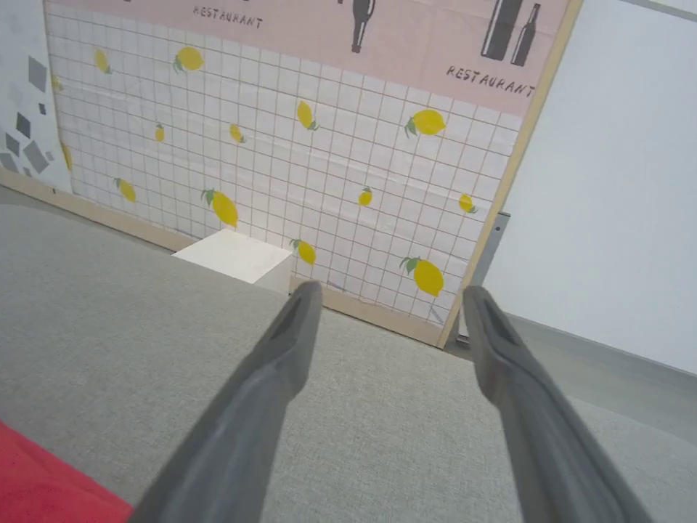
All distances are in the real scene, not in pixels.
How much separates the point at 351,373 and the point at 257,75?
754 mm

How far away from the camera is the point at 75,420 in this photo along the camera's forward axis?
0.269 meters

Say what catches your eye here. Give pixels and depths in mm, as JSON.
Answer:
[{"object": "lemon-print grid", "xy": [277, 167], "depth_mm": 922}, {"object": "pink strip", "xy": [416, 44], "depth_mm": 703}]

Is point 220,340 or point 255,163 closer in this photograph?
point 220,340

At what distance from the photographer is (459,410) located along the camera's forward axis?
343 millimetres

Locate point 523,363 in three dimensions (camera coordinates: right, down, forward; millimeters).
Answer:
(38, 22, 74)

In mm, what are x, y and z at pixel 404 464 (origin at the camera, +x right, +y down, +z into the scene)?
(44, 162, 281)

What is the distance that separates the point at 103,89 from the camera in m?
1.002

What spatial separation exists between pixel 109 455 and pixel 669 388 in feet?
4.440

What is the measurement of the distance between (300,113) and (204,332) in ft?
2.063

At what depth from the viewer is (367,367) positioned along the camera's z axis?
1.234 feet

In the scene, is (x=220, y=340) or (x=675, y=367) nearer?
(x=220, y=340)

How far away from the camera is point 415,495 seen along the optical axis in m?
0.260

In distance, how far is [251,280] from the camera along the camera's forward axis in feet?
2.838

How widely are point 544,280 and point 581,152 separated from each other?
354 mm

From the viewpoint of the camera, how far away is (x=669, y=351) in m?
0.926

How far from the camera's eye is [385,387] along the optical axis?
13.87 inches

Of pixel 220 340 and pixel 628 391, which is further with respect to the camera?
pixel 628 391
